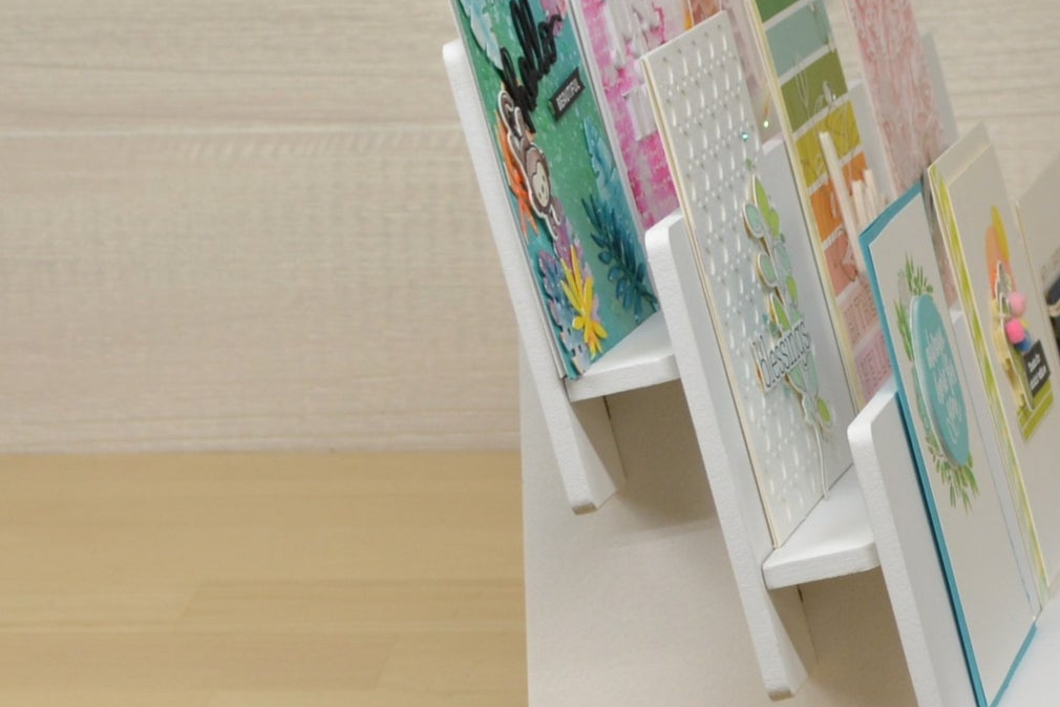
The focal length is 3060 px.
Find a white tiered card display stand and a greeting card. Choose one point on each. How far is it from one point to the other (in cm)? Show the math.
White tiered card display stand: pixel (789, 629), depth ~ 80.6 cm
Greeting card: pixel (753, 272), depth ~ 81.0 cm
Offset in the image plane ~ 9.4 cm
Depth offset = 81.0 - 80.6 = 0.4 cm
Total distance = sqrt(offset in the image plane**2 + depth offset**2) = sqrt(9.4**2 + 0.4**2) = 9.4 cm
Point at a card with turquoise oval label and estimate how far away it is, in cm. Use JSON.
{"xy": [953, 452], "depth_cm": 81.6}
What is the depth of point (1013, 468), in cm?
86.8
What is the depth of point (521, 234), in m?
0.780
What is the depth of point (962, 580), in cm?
80.3
